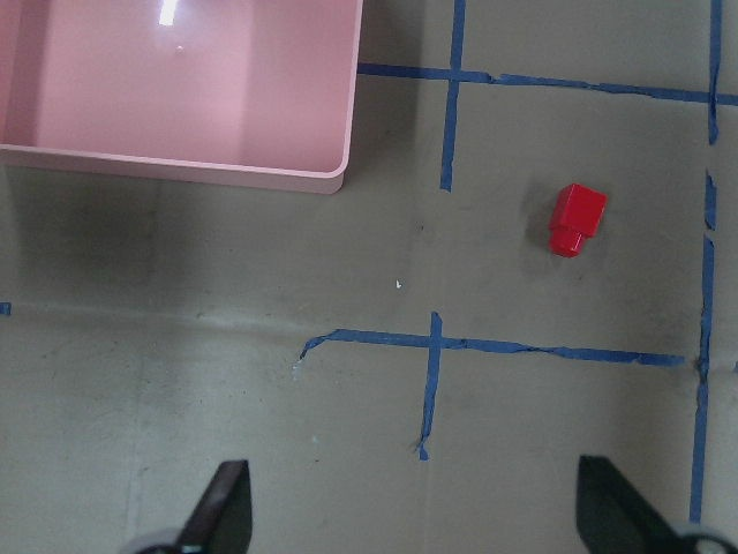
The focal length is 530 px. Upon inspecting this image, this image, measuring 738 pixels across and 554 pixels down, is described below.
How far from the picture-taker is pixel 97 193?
0.471 metres

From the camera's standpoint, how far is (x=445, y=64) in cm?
48.2

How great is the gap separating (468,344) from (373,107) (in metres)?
0.227

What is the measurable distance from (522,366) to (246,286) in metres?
0.253

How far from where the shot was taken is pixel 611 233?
47.6cm

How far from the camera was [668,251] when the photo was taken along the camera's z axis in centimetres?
47.6

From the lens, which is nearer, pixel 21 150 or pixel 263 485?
pixel 21 150

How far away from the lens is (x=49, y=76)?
47.3 centimetres

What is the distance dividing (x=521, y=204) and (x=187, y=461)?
369mm

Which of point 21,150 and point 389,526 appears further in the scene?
point 389,526

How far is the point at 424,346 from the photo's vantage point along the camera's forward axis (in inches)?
18.44

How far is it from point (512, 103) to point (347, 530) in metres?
0.404

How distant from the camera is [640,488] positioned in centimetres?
46.5

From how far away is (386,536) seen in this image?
0.460 metres

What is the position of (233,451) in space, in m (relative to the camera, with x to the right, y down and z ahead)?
(-0.123, 0.154, 0.461)

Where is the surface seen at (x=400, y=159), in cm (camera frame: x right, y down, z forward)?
(2.2, -10.2, 47.7)
